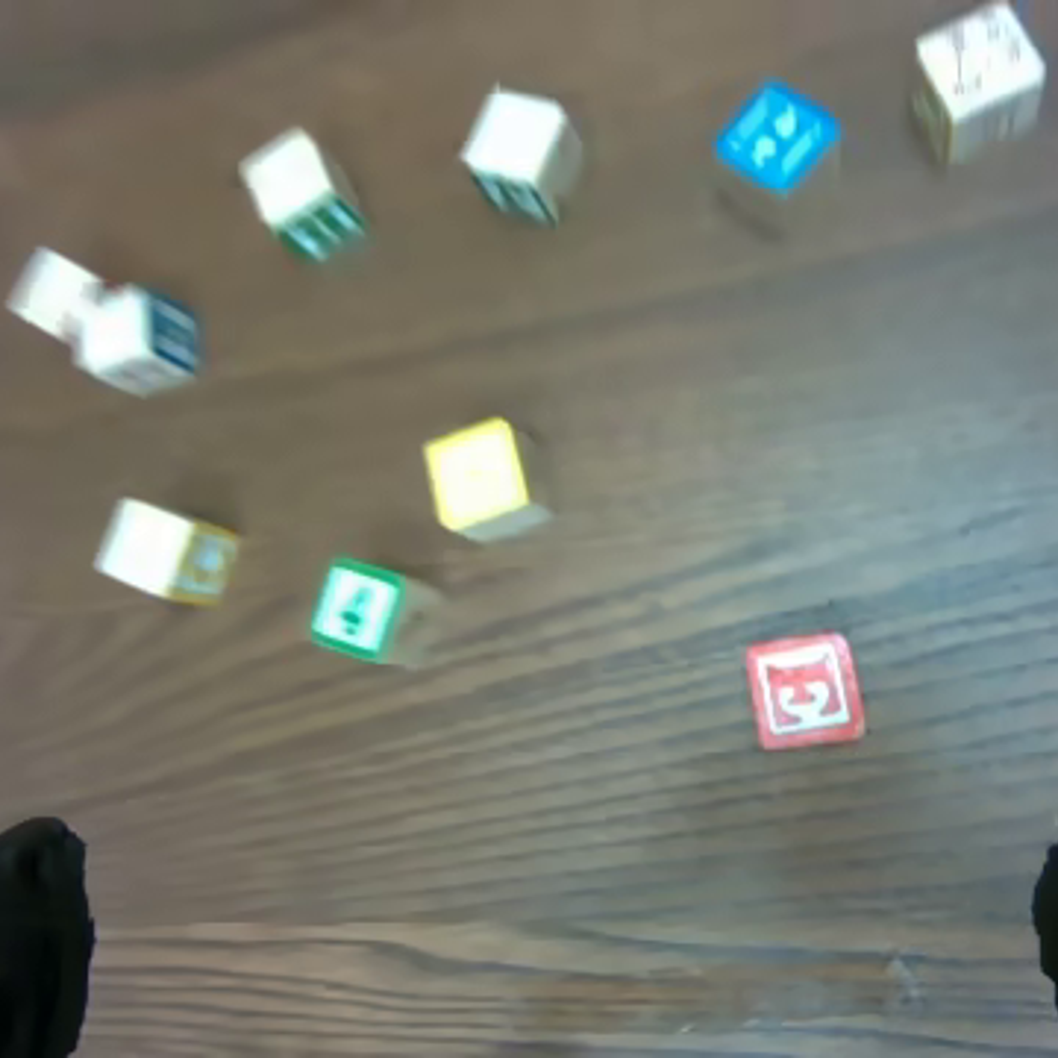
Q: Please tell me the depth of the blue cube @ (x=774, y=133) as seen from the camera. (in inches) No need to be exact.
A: The blue cube @ (x=774, y=133) sits about 12 inches away.
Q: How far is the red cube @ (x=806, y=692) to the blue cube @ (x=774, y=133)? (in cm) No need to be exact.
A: My estimate is 18 centimetres.
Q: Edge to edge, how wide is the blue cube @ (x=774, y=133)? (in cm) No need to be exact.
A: Something like 3 centimetres.
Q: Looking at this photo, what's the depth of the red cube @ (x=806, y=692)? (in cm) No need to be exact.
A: About 27 centimetres from the camera.
